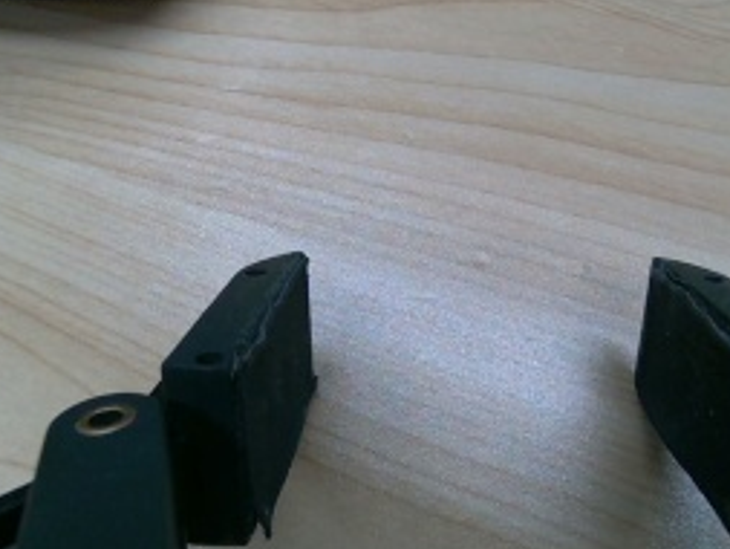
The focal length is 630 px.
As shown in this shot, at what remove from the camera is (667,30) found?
0.146m

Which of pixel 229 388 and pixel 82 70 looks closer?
pixel 229 388

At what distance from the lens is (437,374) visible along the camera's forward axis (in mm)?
106

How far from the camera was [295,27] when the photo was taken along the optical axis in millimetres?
153

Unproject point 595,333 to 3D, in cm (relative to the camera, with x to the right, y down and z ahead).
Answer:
(4.1, 1.0, 10.8)

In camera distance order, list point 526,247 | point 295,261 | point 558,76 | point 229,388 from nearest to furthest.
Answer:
1. point 229,388
2. point 295,261
3. point 526,247
4. point 558,76

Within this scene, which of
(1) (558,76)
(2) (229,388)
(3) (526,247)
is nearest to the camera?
(2) (229,388)

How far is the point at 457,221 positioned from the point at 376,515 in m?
0.057

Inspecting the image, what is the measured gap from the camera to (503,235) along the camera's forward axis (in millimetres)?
120

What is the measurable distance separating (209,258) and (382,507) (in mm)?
56

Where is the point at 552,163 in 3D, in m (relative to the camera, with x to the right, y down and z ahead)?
(0.039, -0.023, 0.128)

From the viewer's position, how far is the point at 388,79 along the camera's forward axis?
0.143m

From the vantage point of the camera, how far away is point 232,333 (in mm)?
73

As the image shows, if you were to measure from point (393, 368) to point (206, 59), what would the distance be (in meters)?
0.088

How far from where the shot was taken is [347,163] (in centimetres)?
13.1

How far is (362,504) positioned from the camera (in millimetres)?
97

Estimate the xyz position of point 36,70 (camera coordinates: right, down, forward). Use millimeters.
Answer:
(-75, -46, 151)

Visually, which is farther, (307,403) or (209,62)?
(209,62)

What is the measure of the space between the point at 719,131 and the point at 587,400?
0.071 m

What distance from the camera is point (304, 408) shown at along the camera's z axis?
0.329 feet

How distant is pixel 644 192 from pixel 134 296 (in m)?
0.101

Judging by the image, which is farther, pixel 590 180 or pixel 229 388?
pixel 590 180

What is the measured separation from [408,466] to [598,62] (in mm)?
102
